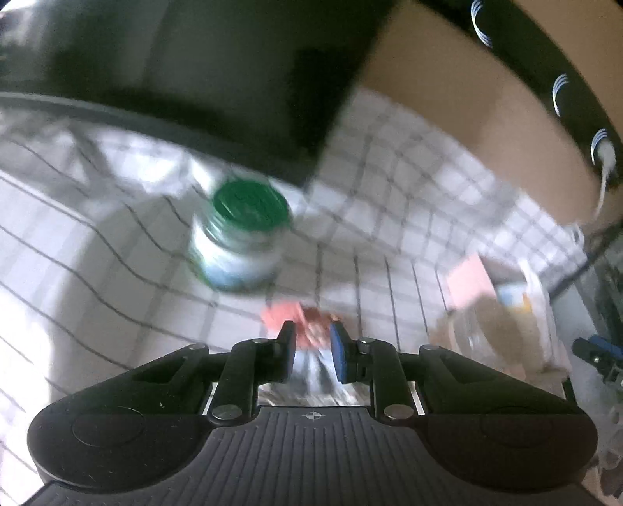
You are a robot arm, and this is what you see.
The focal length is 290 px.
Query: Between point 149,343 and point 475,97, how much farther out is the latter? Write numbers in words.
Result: Ten centimetres.
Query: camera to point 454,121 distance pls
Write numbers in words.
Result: Thirty-one centimetres.
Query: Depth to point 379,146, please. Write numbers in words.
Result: Thirty-three centimetres.
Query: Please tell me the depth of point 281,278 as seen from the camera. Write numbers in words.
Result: Twenty-eight centimetres.
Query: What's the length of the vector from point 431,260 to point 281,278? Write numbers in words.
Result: Twenty-three centimetres.
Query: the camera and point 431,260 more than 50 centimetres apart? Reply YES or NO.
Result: NO.
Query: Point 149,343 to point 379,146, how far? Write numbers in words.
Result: Thirty-two centimetres.
